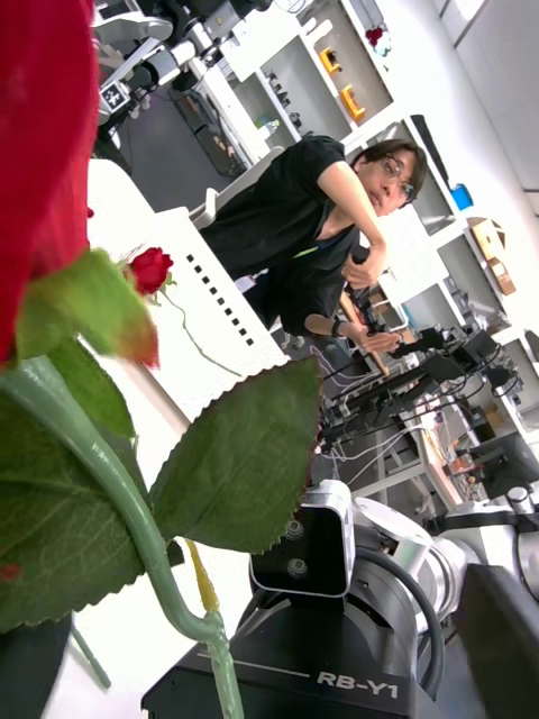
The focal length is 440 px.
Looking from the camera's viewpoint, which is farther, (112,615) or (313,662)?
(112,615)

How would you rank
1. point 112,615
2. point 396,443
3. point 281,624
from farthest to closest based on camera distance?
point 396,443
point 112,615
point 281,624

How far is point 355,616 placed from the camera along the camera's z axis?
20.8 centimetres

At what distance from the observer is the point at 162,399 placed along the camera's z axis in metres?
0.68

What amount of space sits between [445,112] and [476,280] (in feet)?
5.55

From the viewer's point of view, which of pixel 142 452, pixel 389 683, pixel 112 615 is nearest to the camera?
pixel 389 683

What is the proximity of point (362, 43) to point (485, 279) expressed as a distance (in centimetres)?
257.7

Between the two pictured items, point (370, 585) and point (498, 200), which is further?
point (498, 200)

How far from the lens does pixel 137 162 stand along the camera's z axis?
10.360 feet

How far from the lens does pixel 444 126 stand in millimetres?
4359

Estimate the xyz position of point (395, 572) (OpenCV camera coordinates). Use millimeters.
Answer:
(73, 121, 248)

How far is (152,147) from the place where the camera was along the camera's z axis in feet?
11.56

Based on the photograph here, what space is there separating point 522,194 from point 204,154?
10.933 ft

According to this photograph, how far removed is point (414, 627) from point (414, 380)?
0.75 metres

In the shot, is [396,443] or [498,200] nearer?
[396,443]

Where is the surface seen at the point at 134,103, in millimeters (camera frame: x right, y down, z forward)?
(-556, -1073, 1827)

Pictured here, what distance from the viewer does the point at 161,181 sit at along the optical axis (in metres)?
3.37

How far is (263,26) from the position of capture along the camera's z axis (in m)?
3.65

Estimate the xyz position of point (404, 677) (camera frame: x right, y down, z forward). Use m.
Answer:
(0.053, 0.122, 0.167)

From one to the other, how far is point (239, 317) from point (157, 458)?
36.2 centimetres

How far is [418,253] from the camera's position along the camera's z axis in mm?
3222

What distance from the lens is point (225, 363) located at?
2.908ft

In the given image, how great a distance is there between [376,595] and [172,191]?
3.62 metres
